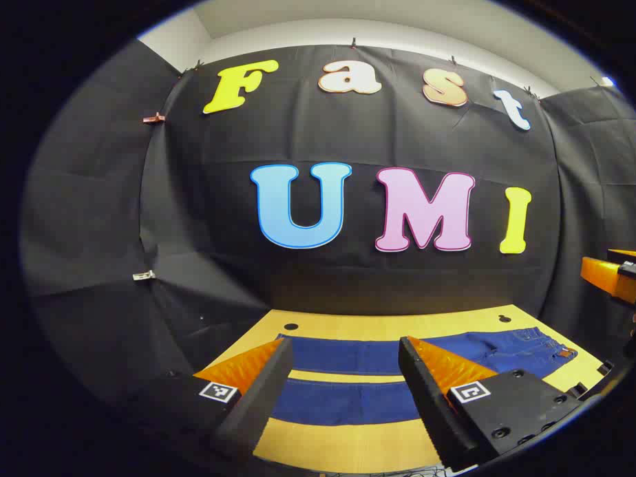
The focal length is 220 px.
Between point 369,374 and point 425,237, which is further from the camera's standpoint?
point 425,237

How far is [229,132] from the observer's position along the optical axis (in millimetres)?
731

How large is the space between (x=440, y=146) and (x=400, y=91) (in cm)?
31.0

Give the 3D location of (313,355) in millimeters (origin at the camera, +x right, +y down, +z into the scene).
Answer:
(-23, 373, 542)

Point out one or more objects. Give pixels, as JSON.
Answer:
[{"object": "waist", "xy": [554, 350]}, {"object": "wooden table", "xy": [354, 445]}]

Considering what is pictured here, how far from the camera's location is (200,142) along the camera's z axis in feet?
2.46

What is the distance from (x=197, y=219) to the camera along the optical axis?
795mm

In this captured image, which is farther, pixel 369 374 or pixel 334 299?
pixel 334 299

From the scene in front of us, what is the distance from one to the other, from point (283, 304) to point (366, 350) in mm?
406

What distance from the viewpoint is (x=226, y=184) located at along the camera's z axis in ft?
2.47

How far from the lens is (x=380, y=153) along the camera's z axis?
666 millimetres

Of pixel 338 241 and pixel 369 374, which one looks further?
pixel 338 241

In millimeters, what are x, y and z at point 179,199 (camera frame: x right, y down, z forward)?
(-584, -180, 781)

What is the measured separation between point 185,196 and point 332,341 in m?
0.82

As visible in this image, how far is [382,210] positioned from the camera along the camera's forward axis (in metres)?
0.69

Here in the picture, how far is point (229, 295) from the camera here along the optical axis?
0.85m

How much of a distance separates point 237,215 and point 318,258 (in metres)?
0.34

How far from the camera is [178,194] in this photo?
0.78m
